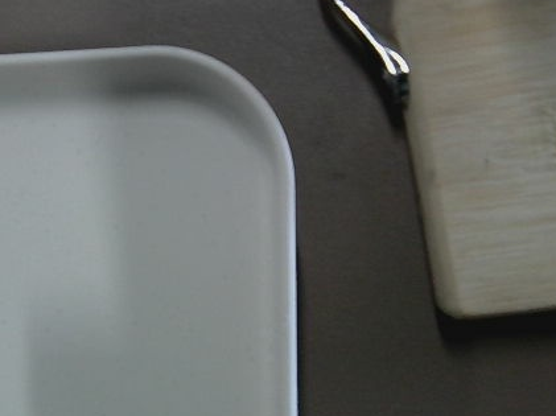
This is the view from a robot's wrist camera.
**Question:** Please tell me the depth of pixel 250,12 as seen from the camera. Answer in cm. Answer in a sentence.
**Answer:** The camera sees pixel 250,12 at a depth of 17.7 centimetres.

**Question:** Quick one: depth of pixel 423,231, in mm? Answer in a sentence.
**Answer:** From the lens, pixel 423,231 is about 173 millimetres away.

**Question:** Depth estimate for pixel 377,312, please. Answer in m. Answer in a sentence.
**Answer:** The z-distance from the camera to pixel 377,312 is 0.173 metres.

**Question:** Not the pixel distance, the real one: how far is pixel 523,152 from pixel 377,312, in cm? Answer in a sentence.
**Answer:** The actual distance between pixel 523,152 and pixel 377,312 is close to 5.7 centimetres.

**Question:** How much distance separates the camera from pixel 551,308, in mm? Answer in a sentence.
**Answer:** From where the picture was taken, pixel 551,308 is about 157 millimetres away.

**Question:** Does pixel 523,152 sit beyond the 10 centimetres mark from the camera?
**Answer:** yes

